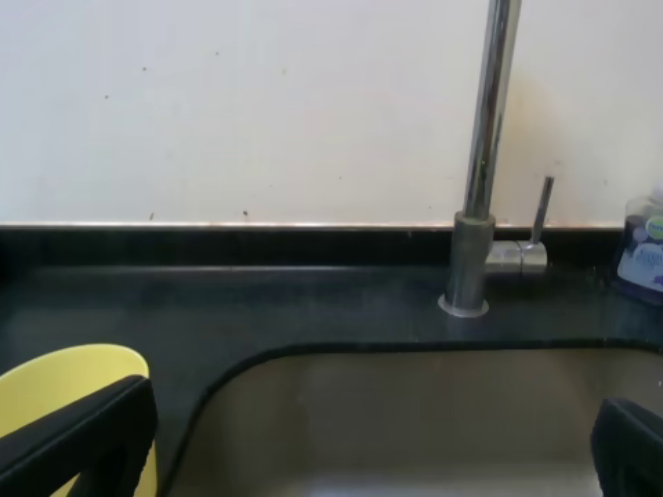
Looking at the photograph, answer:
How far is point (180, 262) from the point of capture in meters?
0.446

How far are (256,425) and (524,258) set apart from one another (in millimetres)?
240

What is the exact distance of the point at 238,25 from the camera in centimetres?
37.1

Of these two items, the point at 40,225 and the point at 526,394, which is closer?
the point at 526,394

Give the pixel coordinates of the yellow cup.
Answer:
[43, 406]

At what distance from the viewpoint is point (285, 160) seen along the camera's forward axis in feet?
1.362

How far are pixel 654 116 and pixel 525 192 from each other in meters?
0.133

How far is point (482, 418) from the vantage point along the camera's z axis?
327 millimetres

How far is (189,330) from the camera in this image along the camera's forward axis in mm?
358

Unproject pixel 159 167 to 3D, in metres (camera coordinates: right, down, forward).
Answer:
(-0.153, -0.073, 0.422)

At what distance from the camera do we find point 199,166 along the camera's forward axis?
42.0 cm

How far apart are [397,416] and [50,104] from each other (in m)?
0.383

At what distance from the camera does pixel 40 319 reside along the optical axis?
0.382 m

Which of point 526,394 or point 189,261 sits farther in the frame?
point 189,261

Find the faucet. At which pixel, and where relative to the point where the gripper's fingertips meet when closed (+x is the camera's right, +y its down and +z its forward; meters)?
(488,164), offset (0.107, -0.093, 0.231)

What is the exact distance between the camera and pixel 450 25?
36.4cm

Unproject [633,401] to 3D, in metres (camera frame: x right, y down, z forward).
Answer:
(0.239, 0.121, 0.332)

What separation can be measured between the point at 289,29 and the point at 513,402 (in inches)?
13.48
